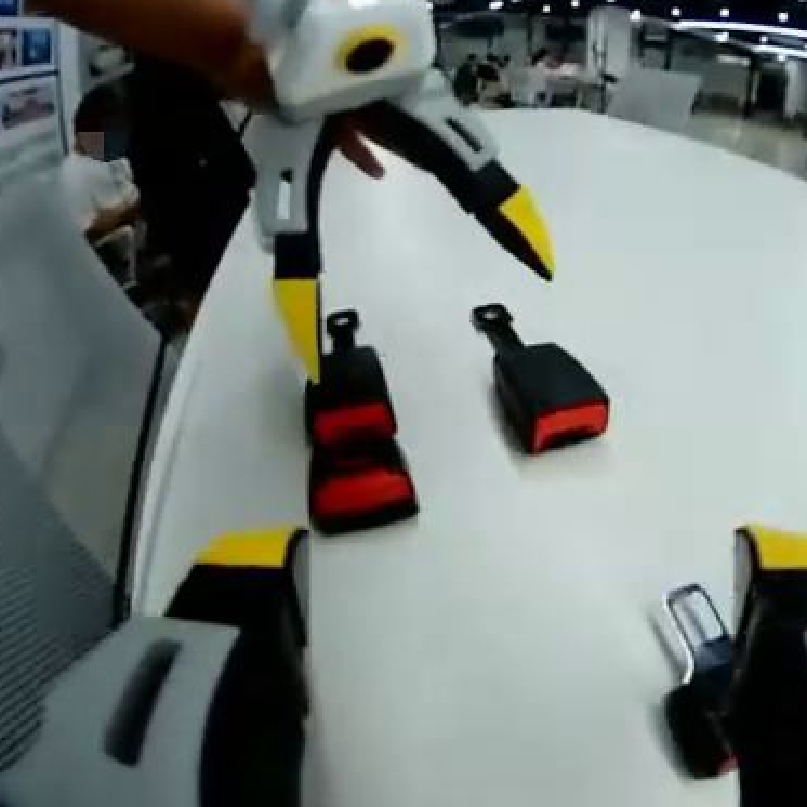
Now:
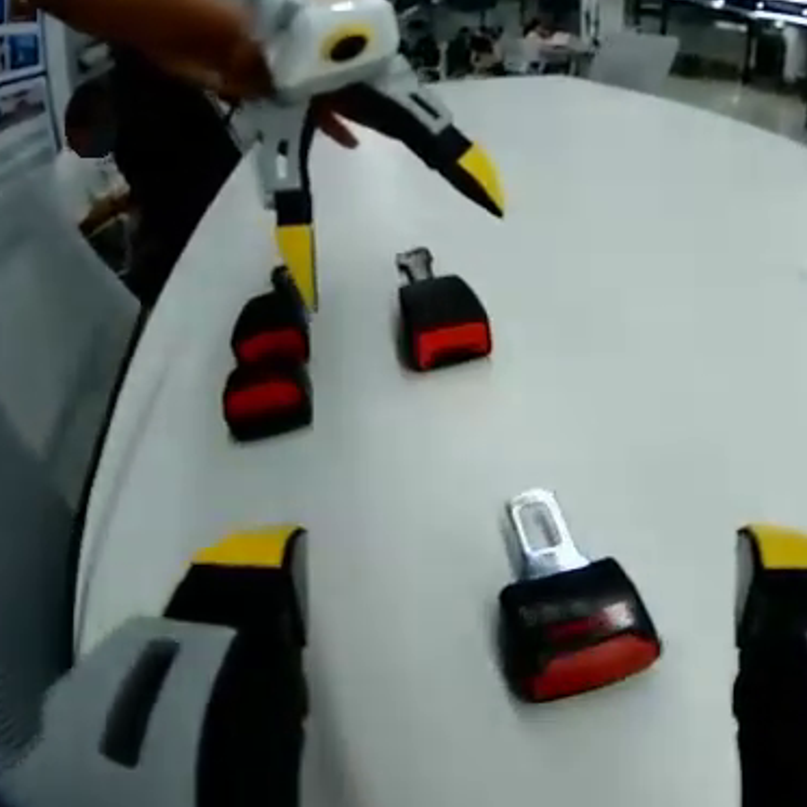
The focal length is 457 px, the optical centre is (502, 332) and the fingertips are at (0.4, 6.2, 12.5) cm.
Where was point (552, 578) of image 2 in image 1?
[705, 672]
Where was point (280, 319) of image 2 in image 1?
[359, 385]
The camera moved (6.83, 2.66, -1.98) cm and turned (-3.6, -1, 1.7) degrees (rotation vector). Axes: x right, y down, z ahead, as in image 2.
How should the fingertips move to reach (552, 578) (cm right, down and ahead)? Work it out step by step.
Same point in image 1: (705, 672)
Lens distortion: too large to triangulate
Depth by eye ≈ 14.4 cm
Right of the camera ≈ 1.8 cm
Down from the camera ≈ 8.7 cm
Offset = (right, down, depth) - fingertips = (1.8, 8.7, 14.4) - (0.4, 6.2, 12.5) = (1.4, 2.5, 1.9) cm
Would the fingertips close on that exact spot? no
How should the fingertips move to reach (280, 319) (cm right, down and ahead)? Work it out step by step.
Same point in image 1: (359, 385)
Lens distortion: too large to triangulate
Depth by eye ≈ 26.6 cm
Right of the camera ≈ -14.2 cm
Down from the camera ≈ -0.8 cm
Offset = (right, down, depth) - fingertips = (-14.2, -0.8, 26.6) - (0.4, 6.2, 12.5) = (-14.6, -7.0, 14.1) cm
Would the fingertips close on that exact spot? no
